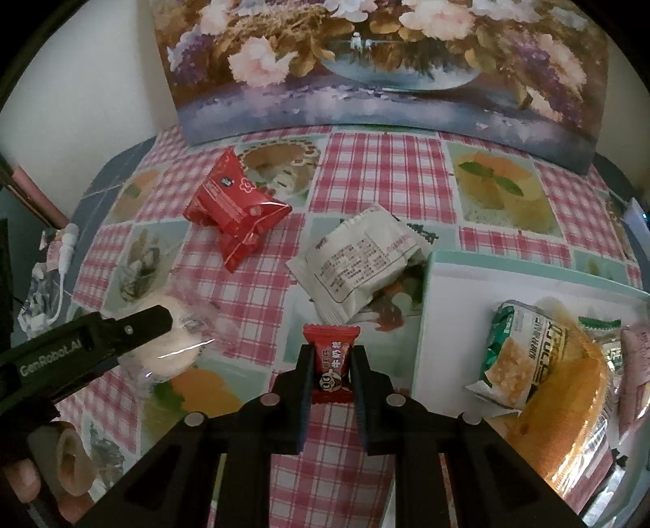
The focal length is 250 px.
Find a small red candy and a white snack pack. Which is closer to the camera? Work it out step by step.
Small red candy: pixel (331, 366), depth ≈ 11.0 cm
White snack pack: pixel (358, 264), depth ≈ 15.7 cm
Depths: 11.0 < 15.7
Closer: small red candy
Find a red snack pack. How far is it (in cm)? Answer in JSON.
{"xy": [234, 207], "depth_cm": 16.2}
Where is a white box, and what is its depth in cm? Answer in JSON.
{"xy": [447, 276], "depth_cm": 15.6}
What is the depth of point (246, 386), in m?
0.154
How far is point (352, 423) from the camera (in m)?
0.135
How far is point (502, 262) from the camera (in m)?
0.133
